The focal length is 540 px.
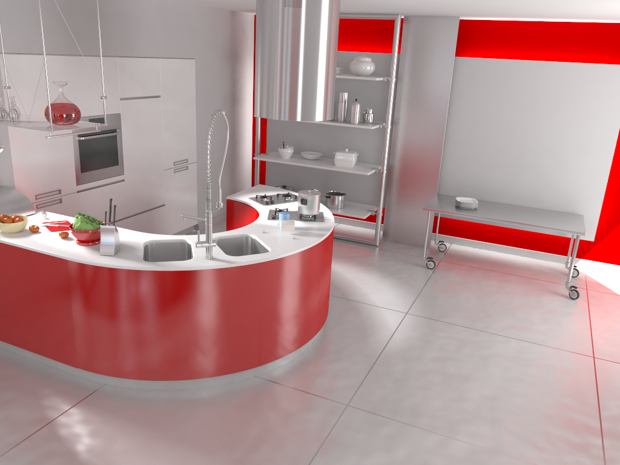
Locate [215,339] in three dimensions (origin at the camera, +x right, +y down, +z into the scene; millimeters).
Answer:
(-608, 685, 3444)

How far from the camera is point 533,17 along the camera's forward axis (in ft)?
17.3

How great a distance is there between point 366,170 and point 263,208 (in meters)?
1.94

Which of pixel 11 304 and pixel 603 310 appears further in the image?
pixel 603 310

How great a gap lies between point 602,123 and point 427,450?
4.01m

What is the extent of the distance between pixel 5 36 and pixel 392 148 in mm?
4004

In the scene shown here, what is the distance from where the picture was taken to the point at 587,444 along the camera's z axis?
3221 mm

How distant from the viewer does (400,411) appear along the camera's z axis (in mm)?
3434

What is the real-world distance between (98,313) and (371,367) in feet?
6.28

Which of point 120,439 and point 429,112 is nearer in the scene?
point 120,439

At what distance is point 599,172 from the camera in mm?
5546

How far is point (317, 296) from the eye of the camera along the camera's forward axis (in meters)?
4.01

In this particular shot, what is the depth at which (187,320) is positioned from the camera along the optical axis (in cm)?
335

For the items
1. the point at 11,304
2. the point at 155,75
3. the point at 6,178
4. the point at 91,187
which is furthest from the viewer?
the point at 155,75

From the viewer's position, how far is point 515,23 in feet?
18.9

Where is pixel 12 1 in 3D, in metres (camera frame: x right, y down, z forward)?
(-2.19, -1.70, 3.95)

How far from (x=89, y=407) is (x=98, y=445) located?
0.38m

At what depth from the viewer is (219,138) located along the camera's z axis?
6.73 m

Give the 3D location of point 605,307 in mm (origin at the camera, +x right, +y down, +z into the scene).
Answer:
(2811, 712, 5114)

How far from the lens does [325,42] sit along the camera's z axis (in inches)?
157

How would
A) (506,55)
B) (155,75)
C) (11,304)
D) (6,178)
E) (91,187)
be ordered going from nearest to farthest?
(11,304)
(6,178)
(91,187)
(155,75)
(506,55)

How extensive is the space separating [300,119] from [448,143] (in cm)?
260

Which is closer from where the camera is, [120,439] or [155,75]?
[120,439]
